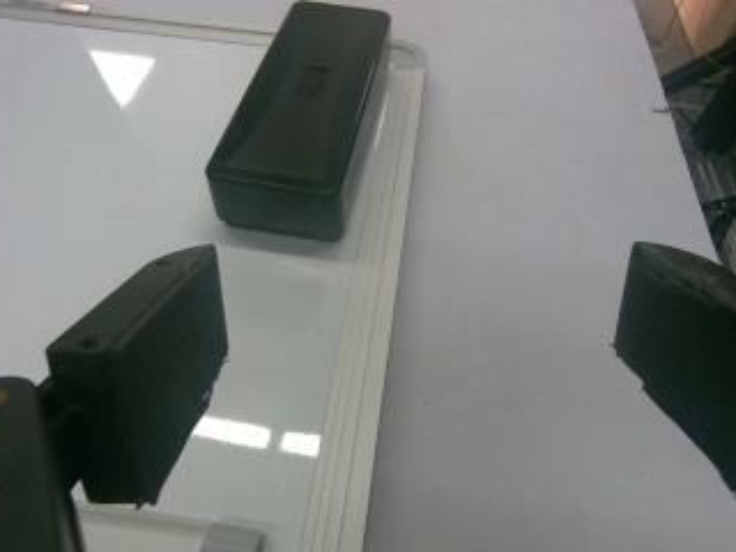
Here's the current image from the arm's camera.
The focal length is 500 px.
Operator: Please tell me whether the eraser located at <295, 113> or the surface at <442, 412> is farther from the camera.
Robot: Between the surface at <442, 412> and the eraser located at <295, 113>, the one that lies farther from the camera is the eraser located at <295, 113>.
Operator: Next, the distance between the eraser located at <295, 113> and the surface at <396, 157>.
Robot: The vector from the eraser located at <295, 113> to the surface at <396, 157> has a length of 5.2 cm.
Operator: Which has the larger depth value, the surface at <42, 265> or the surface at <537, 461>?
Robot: In terms of distance to the camera, between the surface at <42, 265> and the surface at <537, 461> the larger belongs to the surface at <42, 265>.
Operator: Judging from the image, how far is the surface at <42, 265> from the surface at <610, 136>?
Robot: The real-world distance between the surface at <42, 265> and the surface at <610, 136> is approximately 26.8 cm.
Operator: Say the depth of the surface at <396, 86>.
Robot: The range from the camera to the surface at <396, 86> is 25.8 cm.
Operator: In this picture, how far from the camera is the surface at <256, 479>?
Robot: Along the camera's viewing axis, the surface at <256, 479> is 15.4 cm out.
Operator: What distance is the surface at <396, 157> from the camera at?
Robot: Looking through the camera, the surface at <396, 157> is about 22.9 cm away.
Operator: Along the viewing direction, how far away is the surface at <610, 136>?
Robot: The camera's distance to the surface at <610, 136> comes out to 25.6 cm.
